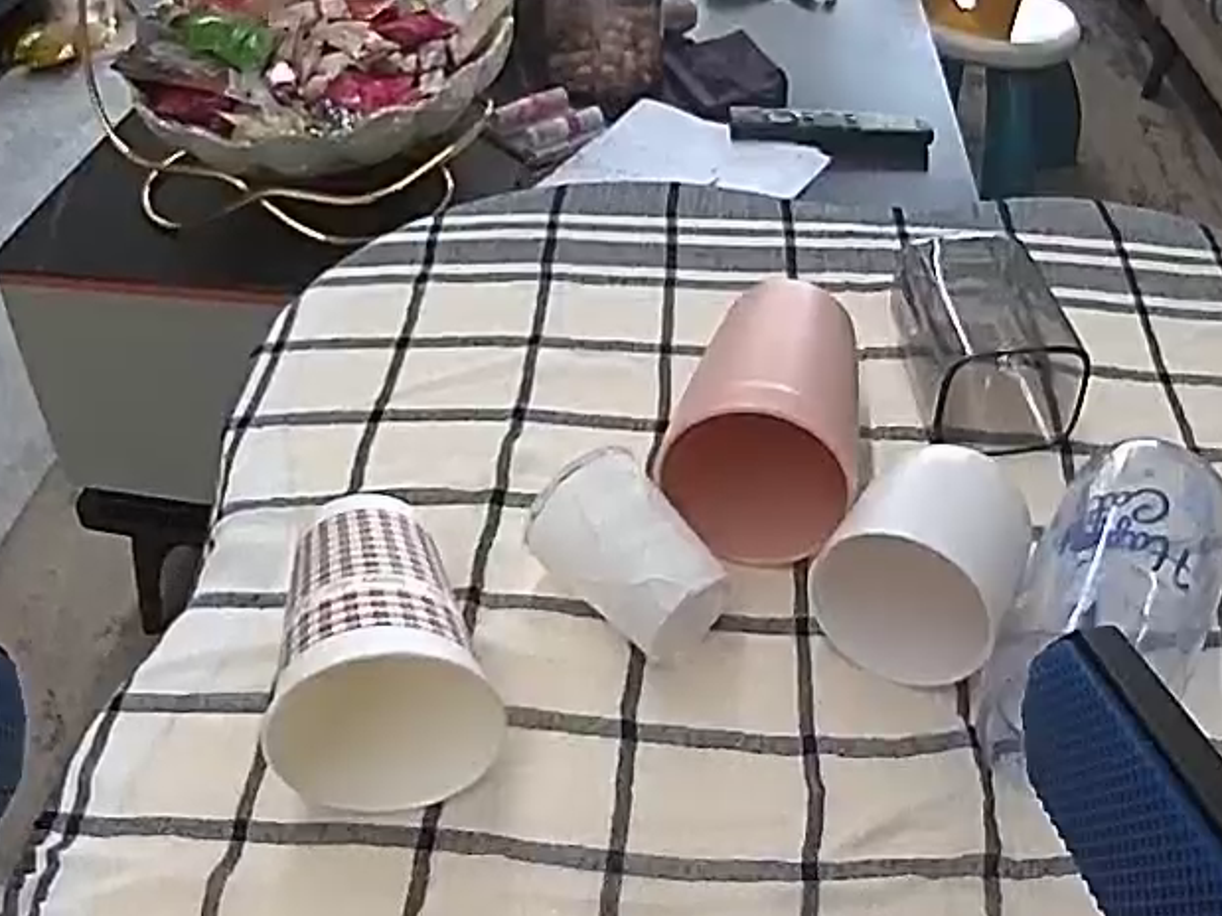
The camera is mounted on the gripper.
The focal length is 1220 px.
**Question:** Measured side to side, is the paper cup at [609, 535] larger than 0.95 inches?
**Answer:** yes

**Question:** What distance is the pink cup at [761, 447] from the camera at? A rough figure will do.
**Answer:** Measured from the camera, the pink cup at [761, 447] is 17 inches away.

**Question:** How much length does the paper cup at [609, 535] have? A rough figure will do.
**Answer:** The maximum extent of the paper cup at [609, 535] is roughly 3 inches.

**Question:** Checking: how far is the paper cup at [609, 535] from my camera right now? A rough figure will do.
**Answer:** Relative to the camera, the paper cup at [609, 535] sits at a depth of 16 inches.

